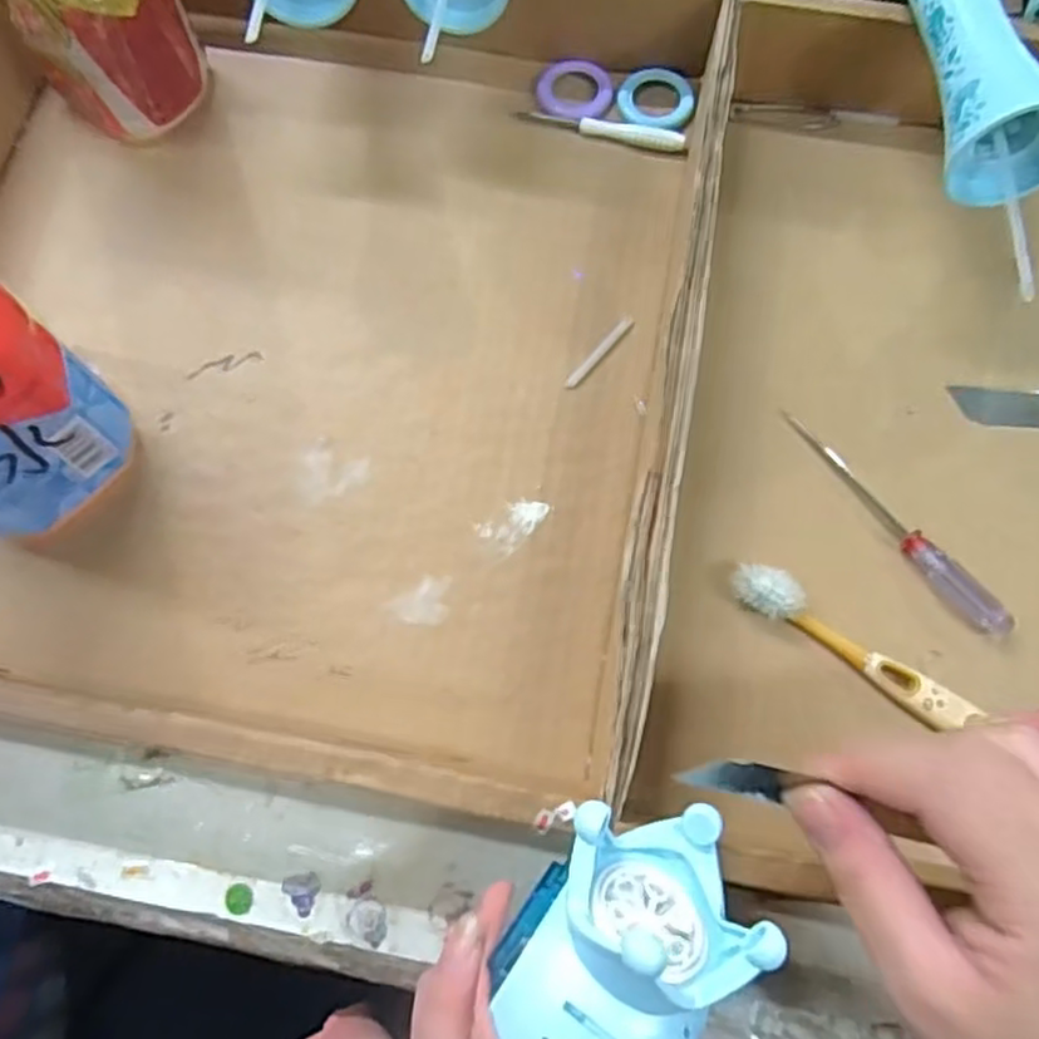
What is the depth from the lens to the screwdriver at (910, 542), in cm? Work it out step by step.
Edge pixels: (783, 416), (1013, 625)
Actual size parallel to the image plane: about 12.8 cm
Apparent size = sqrt((1013 - 783)^2 + (625 - 416)^2) = 311 px
Focal length: about 840 px
Depth = focal length * actual size / apparent size = 840 * 12.8 / 311 = 34.6 cm
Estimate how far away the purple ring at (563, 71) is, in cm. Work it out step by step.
Edge pixels: (534, 91), (613, 91)
Actual size parallel to the image plane: about 4.0 cm
Apparent size = 613 - 534 = 79 px
Depth = focal length * actual size / apparent size = 840 * 4.0 / 79 = 42.5 cm
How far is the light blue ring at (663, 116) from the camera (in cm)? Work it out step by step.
Edge pixels: (615, 99), (695, 99)
Actual size parallel to the image plane: about 4.0 cm
Apparent size = 695 - 615 = 80 px
Depth = focal length * actual size / apparent size = 840 * 4.0 / 80 = 42.0 cm
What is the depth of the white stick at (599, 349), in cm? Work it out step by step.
Edge pixels: (632, 318), (566, 389)
Actual size parallel to the image plane: about 4.3 cm
Apparent size = sqrt((632 - 566)^2 + (389 - 318)^2) = 97 px
Depth = focal length * actual size / apparent size = 840 * 4.3 / 97 = 37.2 cm
